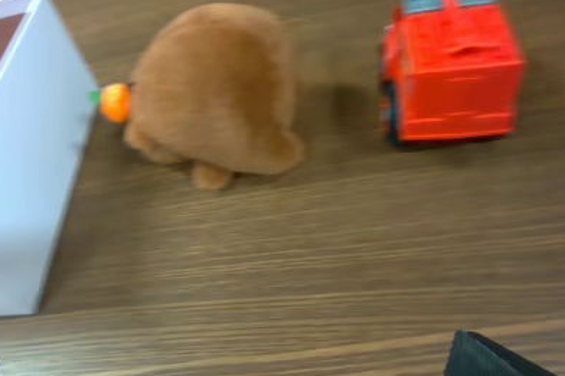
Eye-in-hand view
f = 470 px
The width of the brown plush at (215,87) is 3.6 inches.
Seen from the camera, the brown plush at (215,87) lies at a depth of 9.3 inches.
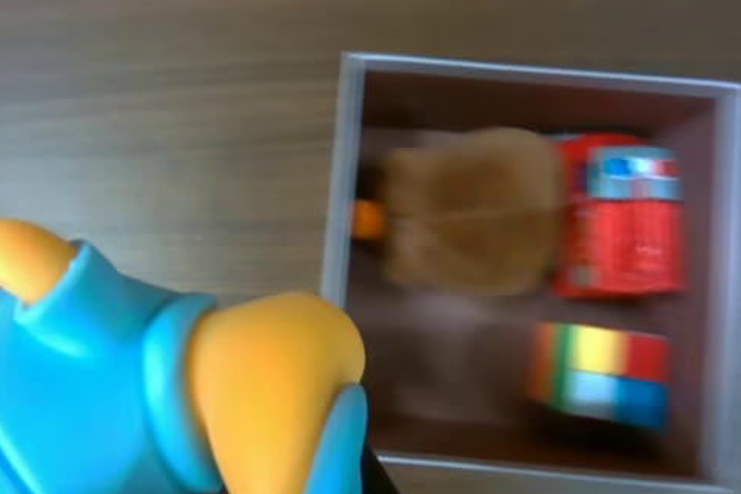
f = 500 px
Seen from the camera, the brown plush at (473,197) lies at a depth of 9.8 inches.
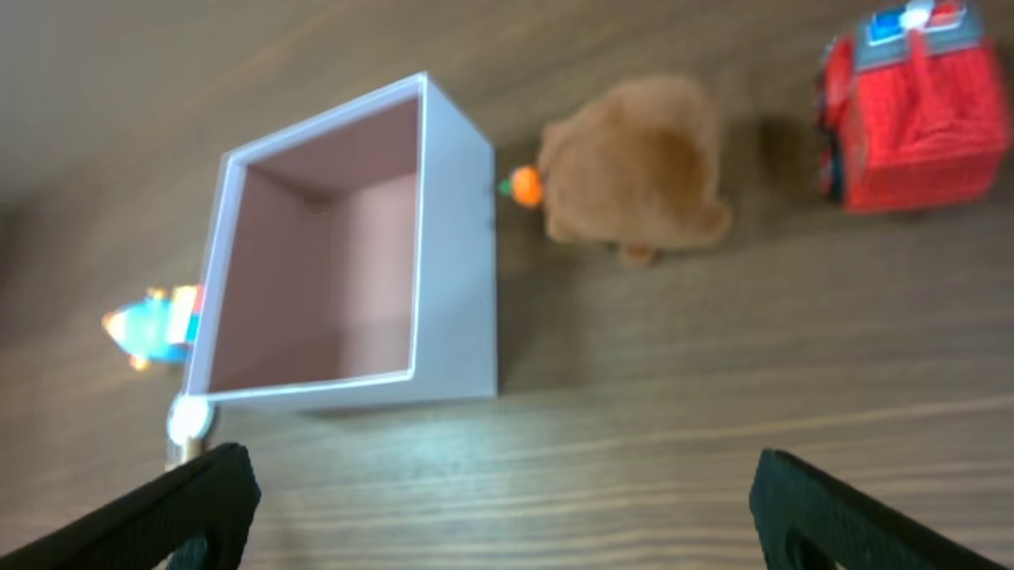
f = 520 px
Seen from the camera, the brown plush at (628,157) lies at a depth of 9.7 inches.
